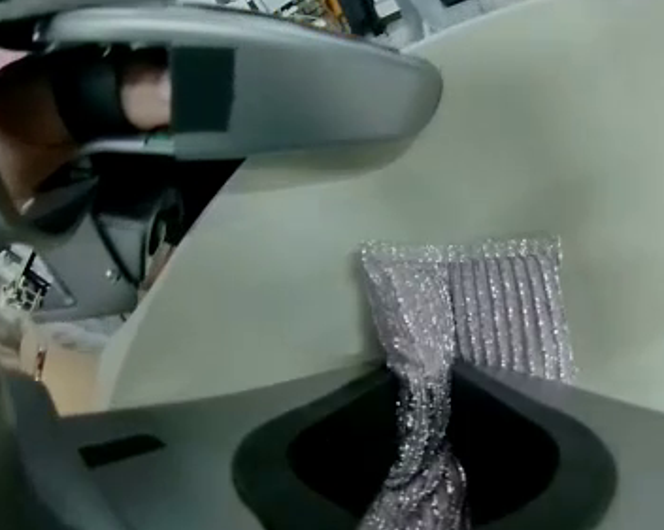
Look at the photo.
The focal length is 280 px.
what is distance of point 421,417 to the camera
1) 0.051 m 2) 0.202 m 3) 0.101 m

3) 0.101 m

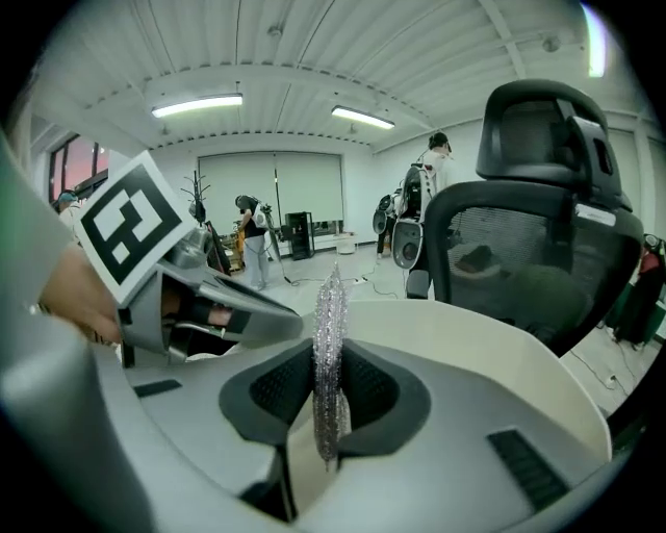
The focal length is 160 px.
what is distance of the scrubber seen at 330,354 to the camera
1) 0.091 m 2) 0.057 m

1) 0.091 m

